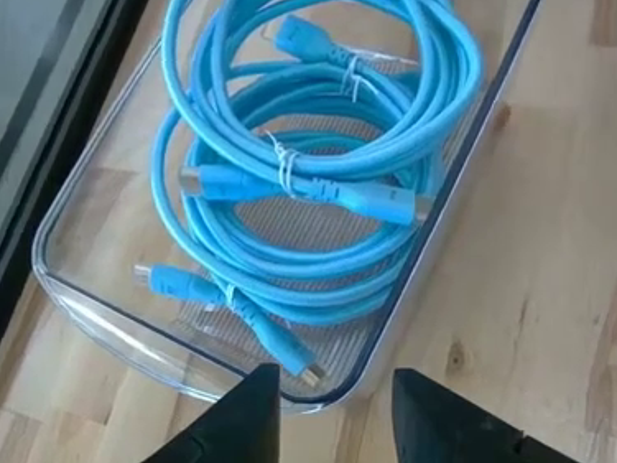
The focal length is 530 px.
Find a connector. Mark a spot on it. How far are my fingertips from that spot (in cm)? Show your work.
Where the fingertips would meet: at (336, 390), depth ≈ 11.0 cm
Connector: at (303, 42), depth ≈ 29.3 cm
Forward = object depth − fingertip depth = 29.3 − 11.0 = 18.3 cm
Right of the fingertips ≈ -0.1 cm
Down from the fingertips ≈ -16.0 cm
Distance = √(forward² + right² + down²) = √(18.3² + (-0.1)² + (-16.0)²) = 24.3 cm
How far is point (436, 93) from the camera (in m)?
0.247
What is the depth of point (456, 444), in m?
0.074
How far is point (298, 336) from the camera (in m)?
0.281
